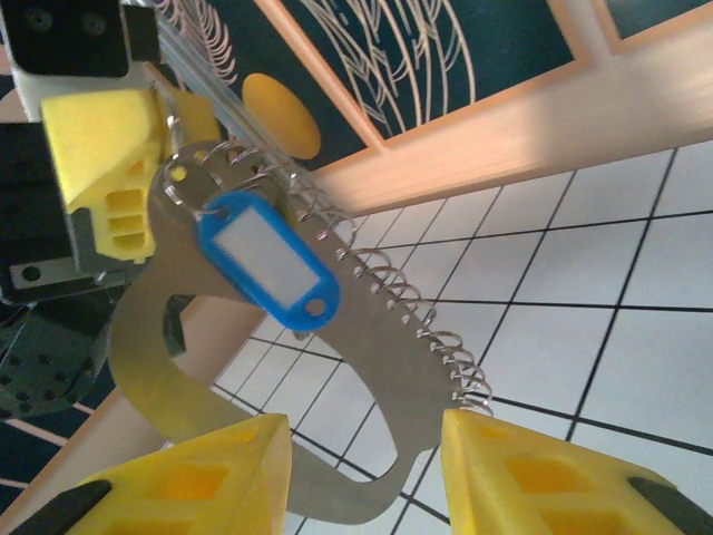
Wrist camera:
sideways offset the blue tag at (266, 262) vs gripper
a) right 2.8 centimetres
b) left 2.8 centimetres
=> b
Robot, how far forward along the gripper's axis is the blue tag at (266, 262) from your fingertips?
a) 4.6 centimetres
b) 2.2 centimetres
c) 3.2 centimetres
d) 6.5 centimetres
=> a
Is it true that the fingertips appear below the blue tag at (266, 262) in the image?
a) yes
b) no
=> a
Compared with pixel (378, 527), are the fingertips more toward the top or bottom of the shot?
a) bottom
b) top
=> b
